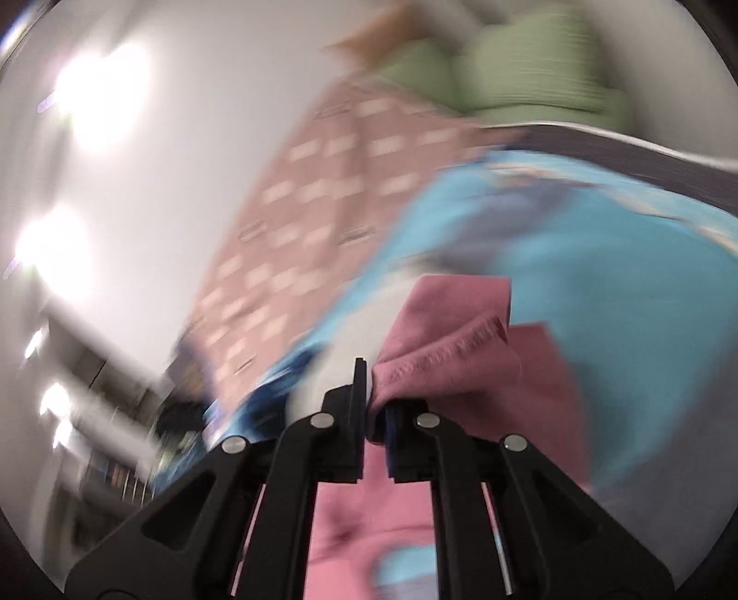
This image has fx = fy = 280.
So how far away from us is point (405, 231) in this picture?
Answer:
23.8 inches
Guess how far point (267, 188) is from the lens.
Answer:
42.5 inches
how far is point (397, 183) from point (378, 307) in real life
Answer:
23.2 inches
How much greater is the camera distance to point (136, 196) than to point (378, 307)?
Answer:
28.5 inches
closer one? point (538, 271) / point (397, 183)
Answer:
Point (538, 271)
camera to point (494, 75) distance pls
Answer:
23.6 inches
